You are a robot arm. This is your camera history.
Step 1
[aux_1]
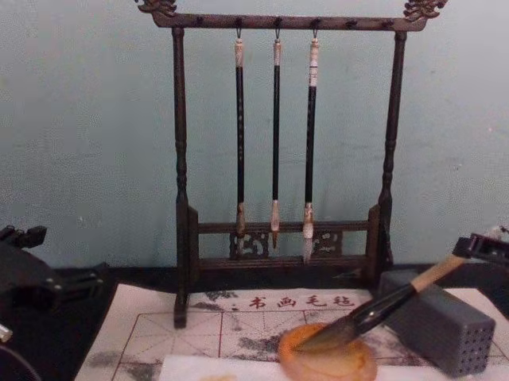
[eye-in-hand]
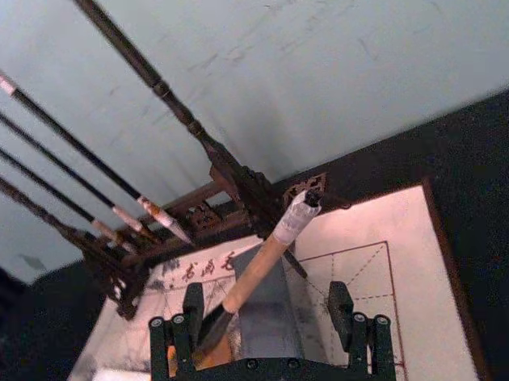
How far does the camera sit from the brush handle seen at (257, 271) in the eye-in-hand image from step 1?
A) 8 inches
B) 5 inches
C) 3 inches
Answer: A) 8 inches
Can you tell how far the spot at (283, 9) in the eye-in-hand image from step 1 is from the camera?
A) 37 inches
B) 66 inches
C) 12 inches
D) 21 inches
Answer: C) 12 inches
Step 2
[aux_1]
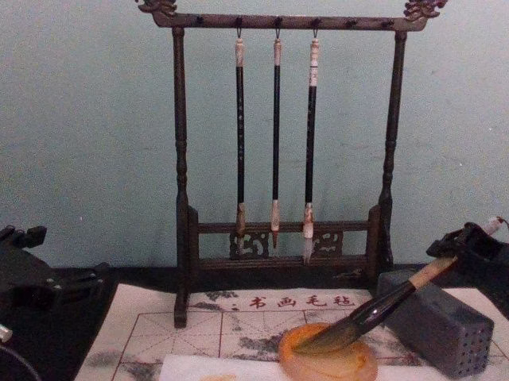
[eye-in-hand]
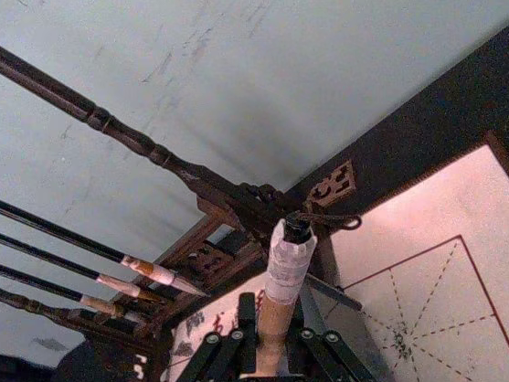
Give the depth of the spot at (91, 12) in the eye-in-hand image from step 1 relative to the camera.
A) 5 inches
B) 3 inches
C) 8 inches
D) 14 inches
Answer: C) 8 inches
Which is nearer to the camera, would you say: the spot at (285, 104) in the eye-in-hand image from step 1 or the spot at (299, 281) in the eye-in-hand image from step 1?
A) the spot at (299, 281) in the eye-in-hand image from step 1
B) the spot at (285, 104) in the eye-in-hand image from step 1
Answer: A) the spot at (299, 281) in the eye-in-hand image from step 1
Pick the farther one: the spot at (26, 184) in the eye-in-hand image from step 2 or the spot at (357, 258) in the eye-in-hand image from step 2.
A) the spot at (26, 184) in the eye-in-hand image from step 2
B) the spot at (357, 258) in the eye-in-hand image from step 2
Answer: A) the spot at (26, 184) in the eye-in-hand image from step 2
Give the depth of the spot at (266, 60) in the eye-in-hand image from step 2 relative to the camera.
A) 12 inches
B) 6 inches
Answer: A) 12 inches
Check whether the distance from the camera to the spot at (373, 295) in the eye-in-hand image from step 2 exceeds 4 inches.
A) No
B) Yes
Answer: B) Yes
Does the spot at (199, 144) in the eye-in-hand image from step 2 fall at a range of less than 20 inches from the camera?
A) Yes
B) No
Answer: A) Yes
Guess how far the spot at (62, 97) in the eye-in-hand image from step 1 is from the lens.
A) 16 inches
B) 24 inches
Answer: A) 16 inches
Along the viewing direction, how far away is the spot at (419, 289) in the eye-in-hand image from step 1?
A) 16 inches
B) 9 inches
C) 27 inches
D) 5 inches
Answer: B) 9 inches
